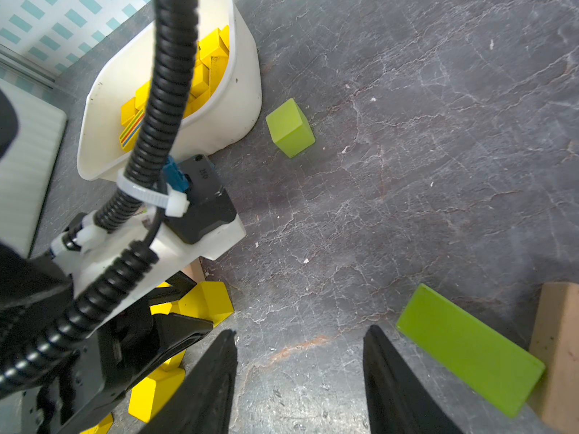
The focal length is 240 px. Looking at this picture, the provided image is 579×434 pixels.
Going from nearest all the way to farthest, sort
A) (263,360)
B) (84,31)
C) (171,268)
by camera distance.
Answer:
(171,268) < (263,360) < (84,31)

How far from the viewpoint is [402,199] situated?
0.18 m

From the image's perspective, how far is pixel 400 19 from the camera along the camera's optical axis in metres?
0.21

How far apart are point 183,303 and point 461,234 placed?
216 mm

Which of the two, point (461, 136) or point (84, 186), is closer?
point (461, 136)

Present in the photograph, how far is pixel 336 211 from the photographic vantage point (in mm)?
202

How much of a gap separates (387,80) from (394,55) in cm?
2.2

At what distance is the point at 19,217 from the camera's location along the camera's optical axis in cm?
44.9

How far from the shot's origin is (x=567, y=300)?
110mm

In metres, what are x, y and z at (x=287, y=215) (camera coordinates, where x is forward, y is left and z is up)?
(0.224, 0.002, 0.001)

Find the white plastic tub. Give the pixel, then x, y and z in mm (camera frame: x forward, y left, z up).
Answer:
(233, 112), at (229, 52, 92)

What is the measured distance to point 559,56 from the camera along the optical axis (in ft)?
0.50

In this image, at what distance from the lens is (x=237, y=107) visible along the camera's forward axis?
0.23 meters

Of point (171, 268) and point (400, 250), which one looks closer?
point (171, 268)

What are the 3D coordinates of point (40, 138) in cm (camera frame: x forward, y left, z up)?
(48.6, 48.6, 14.3)

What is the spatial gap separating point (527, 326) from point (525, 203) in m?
0.07

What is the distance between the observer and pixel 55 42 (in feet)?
1.95

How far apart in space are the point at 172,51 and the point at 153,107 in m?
0.02
